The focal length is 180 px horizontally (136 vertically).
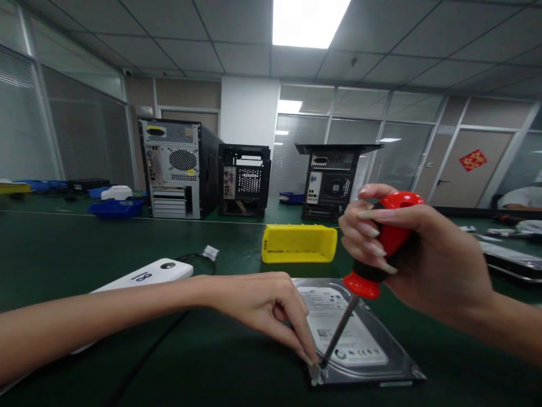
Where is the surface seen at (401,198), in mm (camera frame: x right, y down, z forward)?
(91, -4, 124)

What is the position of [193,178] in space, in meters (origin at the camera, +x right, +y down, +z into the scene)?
(-0.263, -0.114, 0.595)

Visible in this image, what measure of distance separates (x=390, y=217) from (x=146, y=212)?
29.43 inches

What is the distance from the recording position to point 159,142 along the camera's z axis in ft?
1.804

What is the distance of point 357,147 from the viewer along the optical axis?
61.7 cm

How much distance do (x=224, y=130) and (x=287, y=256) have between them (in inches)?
130.49

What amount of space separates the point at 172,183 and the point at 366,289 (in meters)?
0.639

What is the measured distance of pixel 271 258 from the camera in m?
0.358

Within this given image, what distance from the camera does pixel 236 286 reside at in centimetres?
17.1

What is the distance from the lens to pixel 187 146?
557 millimetres

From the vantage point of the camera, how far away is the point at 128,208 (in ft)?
1.980

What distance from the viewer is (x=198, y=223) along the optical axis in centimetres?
65.5

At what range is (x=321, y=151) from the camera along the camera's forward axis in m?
0.638

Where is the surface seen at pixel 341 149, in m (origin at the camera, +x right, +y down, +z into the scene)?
(0.248, -0.254, 0.622)

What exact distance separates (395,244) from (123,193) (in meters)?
1.122

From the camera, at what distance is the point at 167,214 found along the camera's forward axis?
63.2 centimetres
